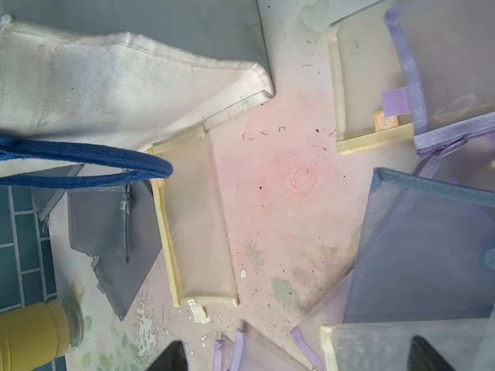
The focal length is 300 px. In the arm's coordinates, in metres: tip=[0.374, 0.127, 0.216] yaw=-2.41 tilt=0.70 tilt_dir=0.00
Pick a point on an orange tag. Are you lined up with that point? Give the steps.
Orange tag: at (384, 123)
Where the gripper would land if lowered straight down: (407, 244)
Gap right in the picture ≈ -0.025 m
Gap up in the picture ≈ 0.096 m
Picture right, in the arm's axes = (cos(yaw), sin(yaw)) = (cos(-2.41), sin(-2.41)) = (-0.744, -0.668)
Picture up, in the arm's axes = (-sin(yaw), cos(yaw)) = (0.668, -0.744)
Move = gap right × picture right + gap up × picture up = -0.025 × (-0.744, -0.668) + 0.096 × (0.668, -0.744) = (0.083, -0.055) m
Target = tip + move = (0.374, 0.127) + (0.083, -0.055) = (0.457, 0.072) m
Distance to move = √(0.083² + (-0.055)²) = 0.100 m
Lined up (within 0.02 m)? 0.100 ≥ 0.02, so no
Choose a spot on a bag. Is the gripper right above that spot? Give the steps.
Bag: at (441, 265)
Where the gripper would land if lowered straight down: (407, 244)
Gap right in the picture ≈ 0.024 m
Gap up in the picture ≈ -0.014 m
Picture right, in the arm's axes = (cos(yaw), sin(yaw)) = (cos(-2.41), sin(-2.41)) = (-0.744, -0.668)
Picture up, in the arm's axes = (-sin(yaw), cos(yaw)) = (0.668, -0.744)
Move = gap right × picture right + gap up × picture up = 0.024 × (-0.744, -0.668) + (-0.014) × (0.668, -0.744) = (-0.027, -0.006) m
Target = tip + move = (0.374, 0.127) + (-0.027, -0.006) = (0.347, 0.121) m
Distance to move = √((-0.027)² + (-0.006)²) = 0.028 m
Lined up (within 0.02 m)? 0.028 ≥ 0.02, so no
